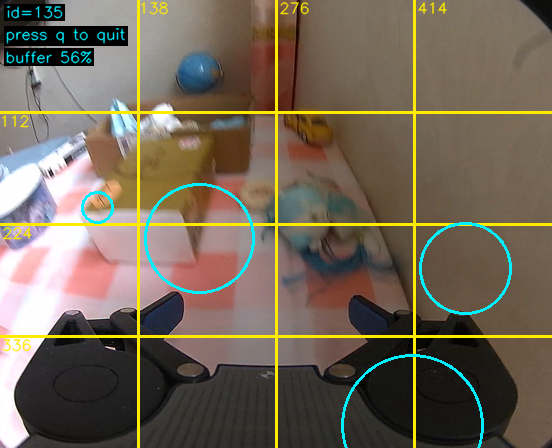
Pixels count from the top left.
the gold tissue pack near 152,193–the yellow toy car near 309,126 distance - 28.3 centimetres
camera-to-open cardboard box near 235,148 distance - 28.4 centimetres
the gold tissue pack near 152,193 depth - 18.3 centimetres
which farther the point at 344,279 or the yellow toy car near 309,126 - the yellow toy car near 309,126
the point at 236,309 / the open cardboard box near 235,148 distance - 18.7 centimetres
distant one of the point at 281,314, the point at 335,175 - the point at 335,175
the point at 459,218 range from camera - 13.7 centimetres
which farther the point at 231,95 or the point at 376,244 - the point at 231,95
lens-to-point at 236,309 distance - 18.2 centimetres
